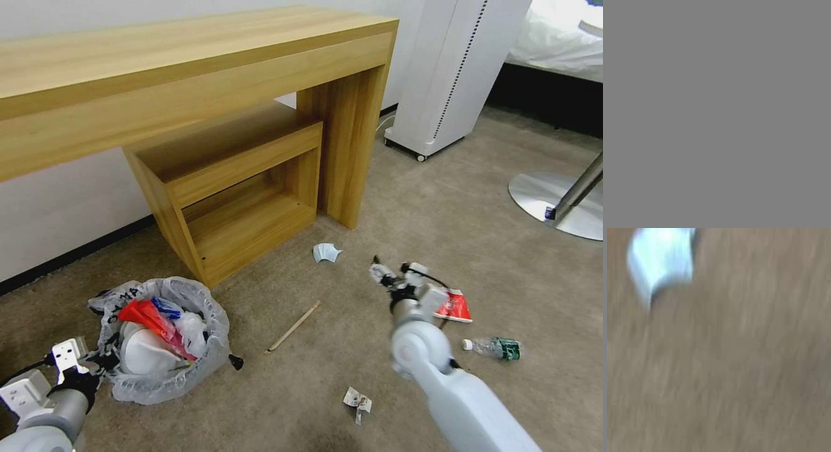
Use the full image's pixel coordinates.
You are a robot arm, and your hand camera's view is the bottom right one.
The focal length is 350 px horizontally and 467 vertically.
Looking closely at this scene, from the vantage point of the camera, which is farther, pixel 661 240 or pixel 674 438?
pixel 661 240

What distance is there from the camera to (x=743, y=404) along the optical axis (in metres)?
0.38

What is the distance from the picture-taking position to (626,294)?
1.661 ft

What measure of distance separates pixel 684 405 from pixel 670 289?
13.5 centimetres

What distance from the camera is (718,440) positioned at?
1.225ft

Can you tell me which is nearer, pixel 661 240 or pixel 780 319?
pixel 780 319

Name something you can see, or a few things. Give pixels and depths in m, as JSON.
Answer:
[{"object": "mask", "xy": [663, 254], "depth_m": 0.481}]

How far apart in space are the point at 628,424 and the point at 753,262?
0.22m

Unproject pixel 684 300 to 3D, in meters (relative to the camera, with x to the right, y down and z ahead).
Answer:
(-0.048, -0.040, 0.460)

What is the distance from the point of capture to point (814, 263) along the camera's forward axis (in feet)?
1.33

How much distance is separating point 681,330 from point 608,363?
0.11 metres

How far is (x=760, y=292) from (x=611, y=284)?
244 millimetres

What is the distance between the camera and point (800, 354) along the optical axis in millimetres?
374

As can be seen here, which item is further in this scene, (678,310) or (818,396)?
(678,310)

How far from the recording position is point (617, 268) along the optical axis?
1.761ft

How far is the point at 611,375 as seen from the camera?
1.505ft

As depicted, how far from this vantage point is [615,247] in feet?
1.83

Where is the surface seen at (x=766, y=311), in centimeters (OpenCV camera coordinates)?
(5.5, -2.6, 40.7)
